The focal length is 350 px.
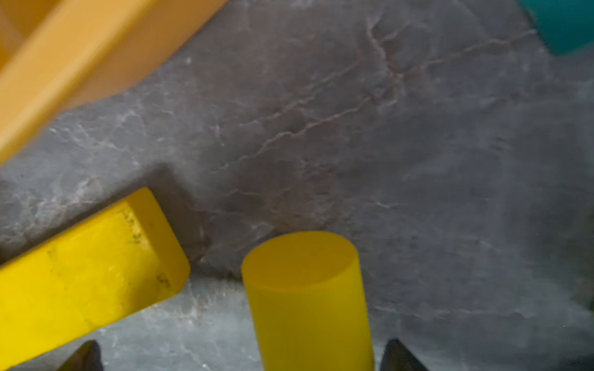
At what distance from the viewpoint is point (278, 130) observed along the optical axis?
0.328 feet

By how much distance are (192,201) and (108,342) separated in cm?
6.2

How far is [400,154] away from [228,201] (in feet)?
0.165

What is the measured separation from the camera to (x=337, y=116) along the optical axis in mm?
99

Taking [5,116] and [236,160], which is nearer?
[5,116]

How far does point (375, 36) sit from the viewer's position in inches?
3.69

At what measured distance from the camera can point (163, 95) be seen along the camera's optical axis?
96 mm

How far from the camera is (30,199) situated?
105 millimetres

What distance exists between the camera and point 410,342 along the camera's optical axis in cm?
11.8

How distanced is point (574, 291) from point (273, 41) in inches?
4.14

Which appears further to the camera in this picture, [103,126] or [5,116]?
[103,126]

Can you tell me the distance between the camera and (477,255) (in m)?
0.110

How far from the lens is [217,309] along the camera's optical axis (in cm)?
11.5

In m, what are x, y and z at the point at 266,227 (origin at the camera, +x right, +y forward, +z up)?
(-0.010, 0.108, -0.012)

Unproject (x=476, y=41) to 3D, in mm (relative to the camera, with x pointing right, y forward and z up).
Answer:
(44, 95, 34)

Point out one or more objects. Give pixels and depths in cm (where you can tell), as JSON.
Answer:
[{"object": "yellow cylinder", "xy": [308, 320]}, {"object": "yellow bar", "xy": [56, 288], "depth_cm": 9.6}]

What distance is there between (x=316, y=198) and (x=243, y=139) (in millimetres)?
27
